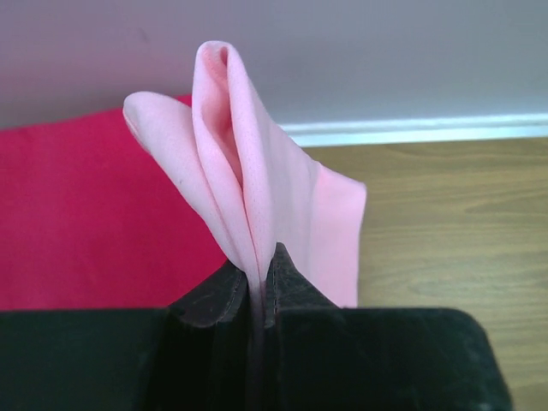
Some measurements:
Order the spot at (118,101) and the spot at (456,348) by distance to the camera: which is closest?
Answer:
The spot at (456,348), it seems.
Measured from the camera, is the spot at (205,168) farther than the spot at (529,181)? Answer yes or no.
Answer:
no
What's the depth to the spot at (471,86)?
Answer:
Somewhere near 10.5 inches.
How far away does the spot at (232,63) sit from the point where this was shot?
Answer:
Roughly 4.9 inches.
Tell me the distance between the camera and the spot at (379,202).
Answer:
Somewhere near 12.4 inches.
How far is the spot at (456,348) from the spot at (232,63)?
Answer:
It comes to 4.7 inches.
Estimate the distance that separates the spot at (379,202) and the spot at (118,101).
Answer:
Somewhere around 9.7 inches.
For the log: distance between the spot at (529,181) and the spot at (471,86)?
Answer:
Around 4.8 inches.
